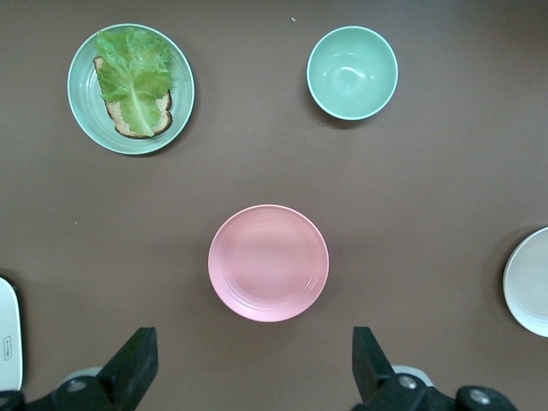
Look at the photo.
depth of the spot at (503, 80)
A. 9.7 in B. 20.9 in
B.
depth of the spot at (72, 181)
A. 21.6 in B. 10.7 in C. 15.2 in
A.
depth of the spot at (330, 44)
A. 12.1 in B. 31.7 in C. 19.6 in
C.
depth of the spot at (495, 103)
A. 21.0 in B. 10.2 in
A.
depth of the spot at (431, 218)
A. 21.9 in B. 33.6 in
A.
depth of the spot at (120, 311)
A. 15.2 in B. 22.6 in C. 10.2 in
B.
